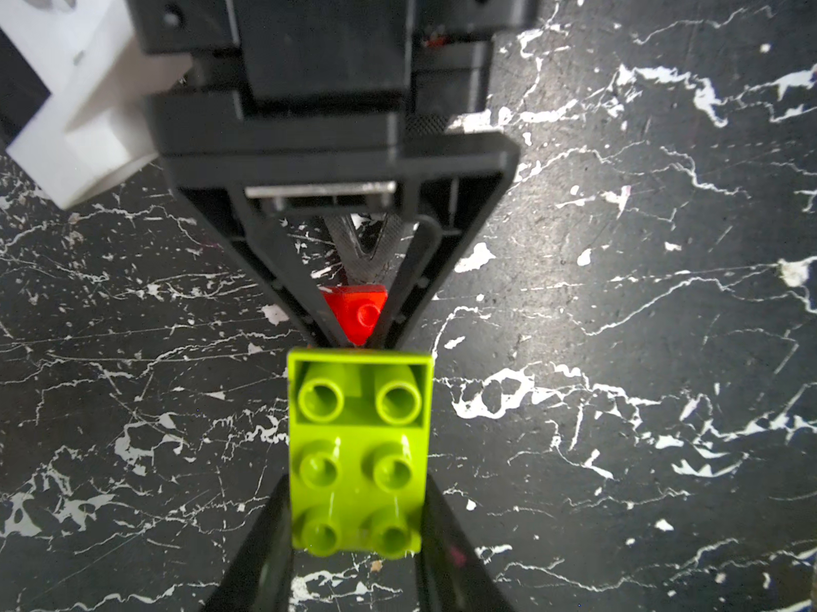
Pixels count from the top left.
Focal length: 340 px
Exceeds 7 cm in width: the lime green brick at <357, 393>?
no
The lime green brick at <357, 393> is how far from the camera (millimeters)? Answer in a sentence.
The distance from the camera to the lime green brick at <357, 393> is 86 mm.
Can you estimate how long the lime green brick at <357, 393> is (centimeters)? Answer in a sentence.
The estimate for the length of the lime green brick at <357, 393> is 4.7 cm.
